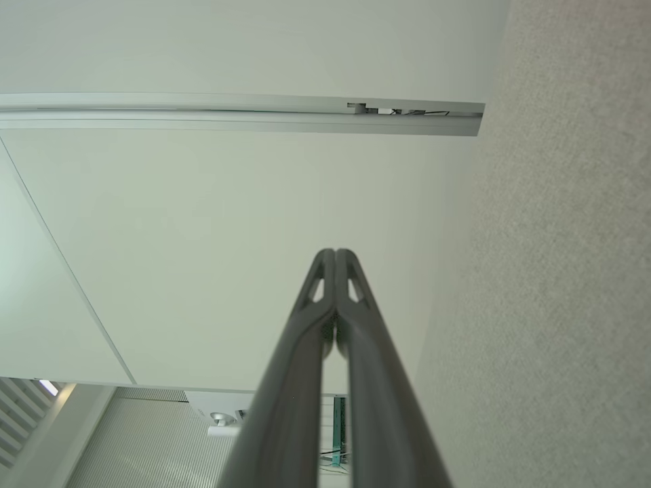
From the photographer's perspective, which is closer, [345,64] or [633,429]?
[633,429]

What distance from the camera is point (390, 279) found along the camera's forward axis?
0.865 metres

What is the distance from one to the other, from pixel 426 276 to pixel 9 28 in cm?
98.4

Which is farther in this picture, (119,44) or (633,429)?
(119,44)

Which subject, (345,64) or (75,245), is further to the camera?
(75,245)

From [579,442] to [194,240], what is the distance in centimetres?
80.5

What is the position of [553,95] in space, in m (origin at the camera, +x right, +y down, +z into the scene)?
(0.148, -0.097, 0.204)

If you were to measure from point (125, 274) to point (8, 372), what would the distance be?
76.4 cm

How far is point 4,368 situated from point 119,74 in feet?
4.083

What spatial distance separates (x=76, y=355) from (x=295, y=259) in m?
0.875

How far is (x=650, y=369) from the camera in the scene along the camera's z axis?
0.134 metres

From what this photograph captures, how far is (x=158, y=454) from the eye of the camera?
7.600 ft

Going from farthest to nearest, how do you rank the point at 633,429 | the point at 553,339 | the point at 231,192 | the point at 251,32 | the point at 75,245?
1. the point at 75,245
2. the point at 231,192
3. the point at 251,32
4. the point at 553,339
5. the point at 633,429

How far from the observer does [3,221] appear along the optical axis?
819mm

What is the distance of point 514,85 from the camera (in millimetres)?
265

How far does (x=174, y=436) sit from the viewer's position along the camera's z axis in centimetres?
240.4

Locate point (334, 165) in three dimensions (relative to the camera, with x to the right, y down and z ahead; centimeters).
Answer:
(1.8, -16.5, 68.9)

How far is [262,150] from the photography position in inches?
26.83

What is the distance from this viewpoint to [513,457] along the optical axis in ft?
0.789

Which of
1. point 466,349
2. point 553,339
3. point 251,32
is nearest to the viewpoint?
point 553,339

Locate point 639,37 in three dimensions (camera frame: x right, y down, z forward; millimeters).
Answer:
(145, -95, 139)

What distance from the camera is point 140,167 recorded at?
720mm

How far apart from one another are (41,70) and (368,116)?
2.030ft
